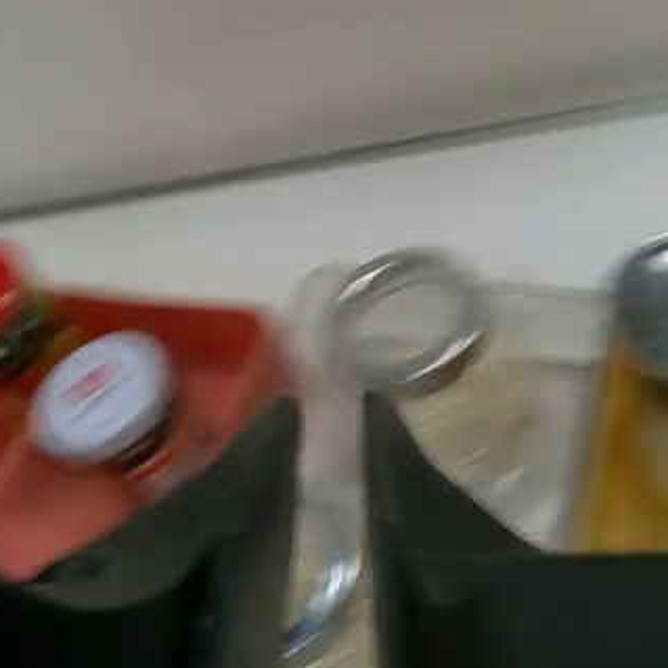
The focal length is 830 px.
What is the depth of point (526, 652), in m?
0.03
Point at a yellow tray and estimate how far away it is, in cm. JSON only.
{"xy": [618, 518], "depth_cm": 37.0}
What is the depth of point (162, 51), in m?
0.54
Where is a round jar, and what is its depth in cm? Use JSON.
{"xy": [101, 411], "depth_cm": 37.2}
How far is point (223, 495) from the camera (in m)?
0.10
